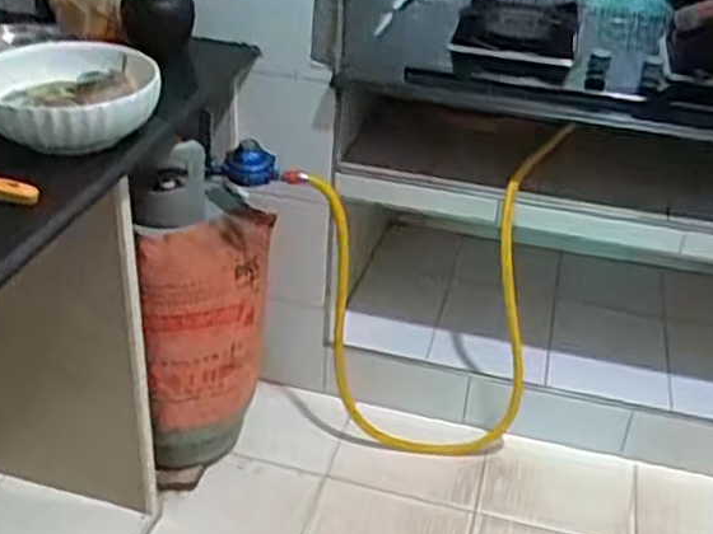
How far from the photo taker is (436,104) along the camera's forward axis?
5.104 ft

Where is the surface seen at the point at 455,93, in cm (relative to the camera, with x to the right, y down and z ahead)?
(16.8, -29.7, 150.1)

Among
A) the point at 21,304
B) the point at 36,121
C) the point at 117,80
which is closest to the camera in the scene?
the point at 36,121

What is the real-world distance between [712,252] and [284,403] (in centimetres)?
88.7

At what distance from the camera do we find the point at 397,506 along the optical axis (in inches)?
65.56

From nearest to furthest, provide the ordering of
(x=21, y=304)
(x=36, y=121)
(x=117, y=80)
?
(x=36, y=121), (x=117, y=80), (x=21, y=304)

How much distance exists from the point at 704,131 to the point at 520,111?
0.956 ft

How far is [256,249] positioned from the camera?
1.546 m

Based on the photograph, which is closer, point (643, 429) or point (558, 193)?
point (558, 193)

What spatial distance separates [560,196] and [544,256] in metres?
0.449

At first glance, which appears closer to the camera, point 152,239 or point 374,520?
point 152,239

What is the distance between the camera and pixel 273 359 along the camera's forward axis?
185.0 cm

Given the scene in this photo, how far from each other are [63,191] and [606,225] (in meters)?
0.900

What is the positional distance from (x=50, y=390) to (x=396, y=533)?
67.2cm

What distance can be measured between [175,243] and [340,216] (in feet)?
1.140

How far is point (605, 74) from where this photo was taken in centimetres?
151.7

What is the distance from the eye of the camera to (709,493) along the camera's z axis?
1683 mm

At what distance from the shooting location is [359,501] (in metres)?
1.666

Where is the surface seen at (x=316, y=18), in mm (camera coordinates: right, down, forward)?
(-70, -438, 1542)

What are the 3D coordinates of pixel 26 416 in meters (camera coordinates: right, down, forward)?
(-0.593, 0.269, 1.578)

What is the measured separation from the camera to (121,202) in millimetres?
1305

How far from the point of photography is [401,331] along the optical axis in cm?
182.5

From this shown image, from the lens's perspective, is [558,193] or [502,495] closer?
[558,193]
